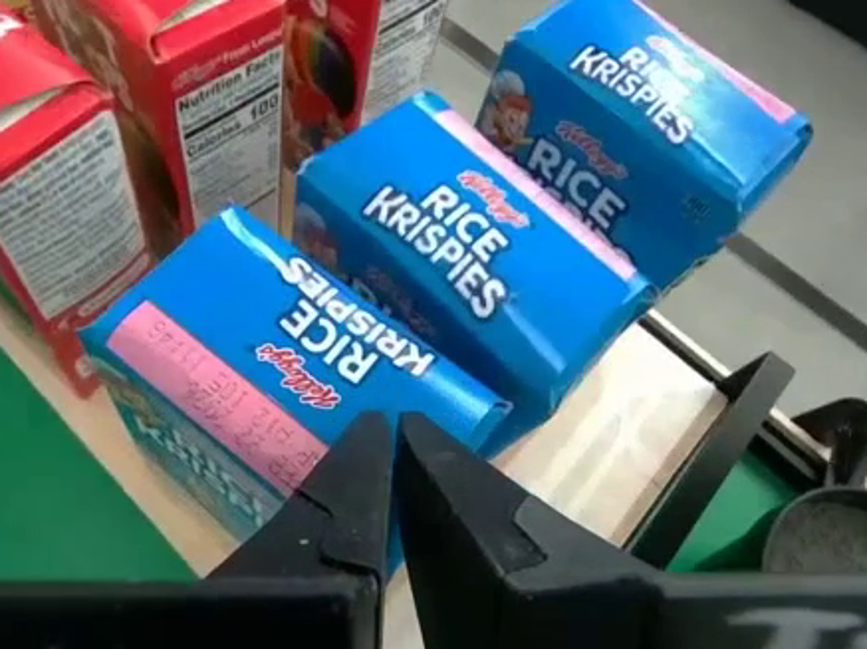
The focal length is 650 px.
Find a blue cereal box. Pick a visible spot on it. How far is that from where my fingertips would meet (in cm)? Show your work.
Where the fingertips would meet: at (405, 447), depth ≈ 10.9 cm
Blue cereal box: at (651, 135), depth ≈ 15.4 cm
Forward = object depth − fingertip depth = 15.4 − 10.9 = 4.5 cm
Right of the fingertips ≈ 6.4 cm
Down from the fingertips ≈ -6.7 cm
Straight-line distance = √(forward² + right² + down²) = √(4.5² + 6.4² + (-6.7)²) = 10.3 cm
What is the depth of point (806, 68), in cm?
186.3
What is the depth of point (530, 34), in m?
0.165
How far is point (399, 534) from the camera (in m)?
0.100
